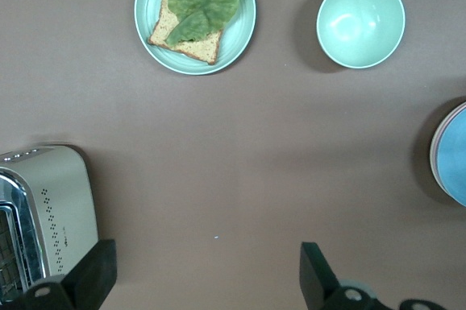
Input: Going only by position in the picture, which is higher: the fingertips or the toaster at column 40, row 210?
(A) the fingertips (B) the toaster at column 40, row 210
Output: B
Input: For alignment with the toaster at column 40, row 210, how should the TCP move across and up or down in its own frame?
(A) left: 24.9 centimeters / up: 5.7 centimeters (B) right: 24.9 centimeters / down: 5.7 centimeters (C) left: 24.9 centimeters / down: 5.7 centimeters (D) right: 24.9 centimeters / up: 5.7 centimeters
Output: C
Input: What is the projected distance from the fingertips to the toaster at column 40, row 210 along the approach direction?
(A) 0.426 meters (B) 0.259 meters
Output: B
